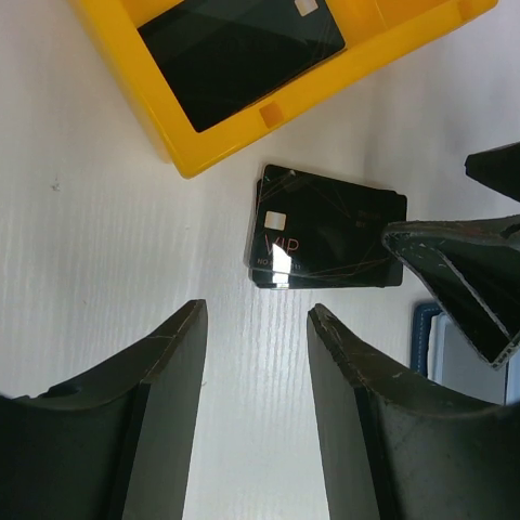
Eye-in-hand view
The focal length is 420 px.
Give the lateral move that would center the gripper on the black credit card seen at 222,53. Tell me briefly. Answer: Something like 0.6 in left.
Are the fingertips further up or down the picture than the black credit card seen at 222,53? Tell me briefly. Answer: In the picture, the fingertips appear further down.
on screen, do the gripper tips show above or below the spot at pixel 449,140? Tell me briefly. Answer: In the camera image, the gripper tips are below the spot at pixel 449,140.
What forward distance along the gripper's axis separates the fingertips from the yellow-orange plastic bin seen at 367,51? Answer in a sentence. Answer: I'd say 2.6 in.
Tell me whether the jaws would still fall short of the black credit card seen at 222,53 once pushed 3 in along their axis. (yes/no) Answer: Yes.
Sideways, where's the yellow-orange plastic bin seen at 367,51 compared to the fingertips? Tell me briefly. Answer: Close to 1.5 in right.
